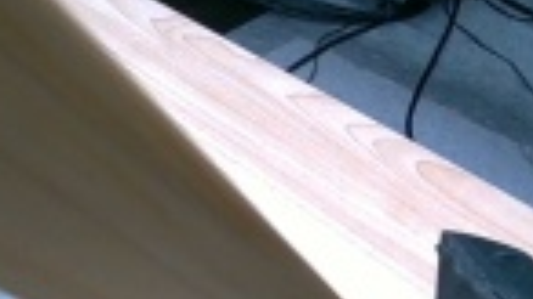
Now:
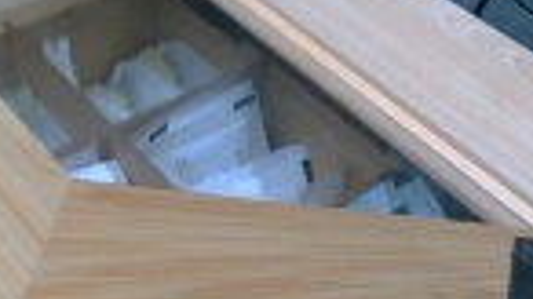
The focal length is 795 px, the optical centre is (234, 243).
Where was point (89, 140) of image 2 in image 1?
out of view
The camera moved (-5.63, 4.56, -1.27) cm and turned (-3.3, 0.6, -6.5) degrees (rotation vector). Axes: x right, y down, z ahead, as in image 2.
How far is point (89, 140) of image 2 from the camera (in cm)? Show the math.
Same point in image 1: out of view, so can't triangulate
Depth by eye ≈ 26.2 cm
